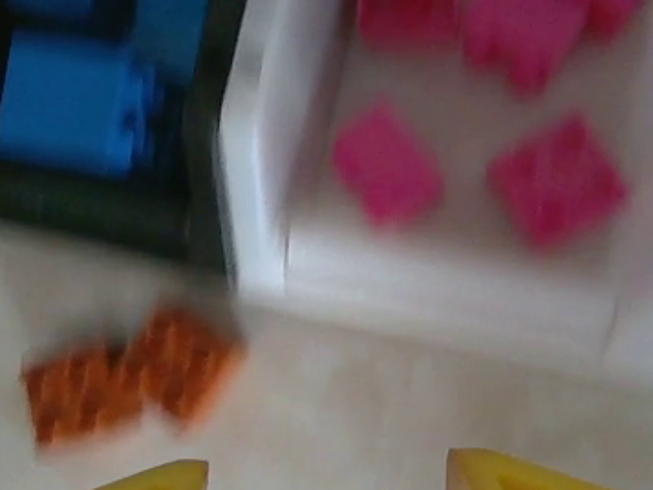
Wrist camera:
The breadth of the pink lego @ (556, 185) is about 0.03m.
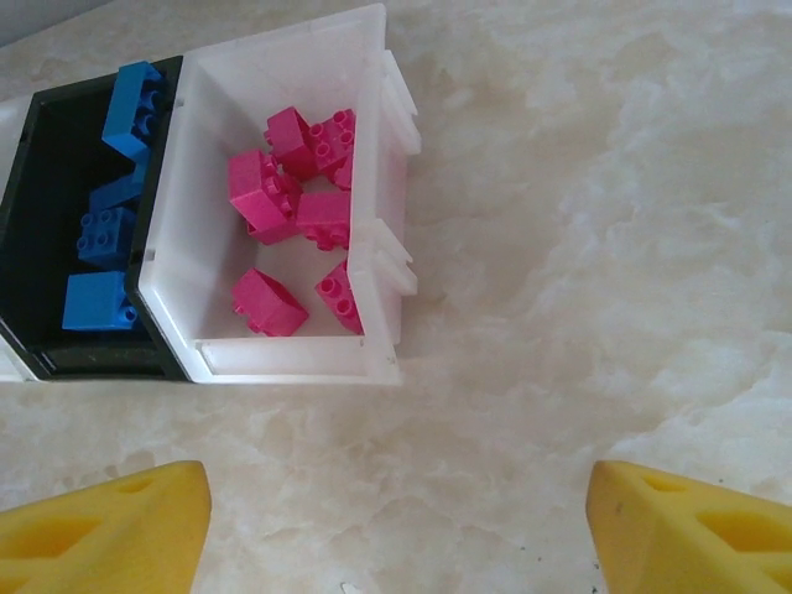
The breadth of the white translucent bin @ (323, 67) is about 0.13m.
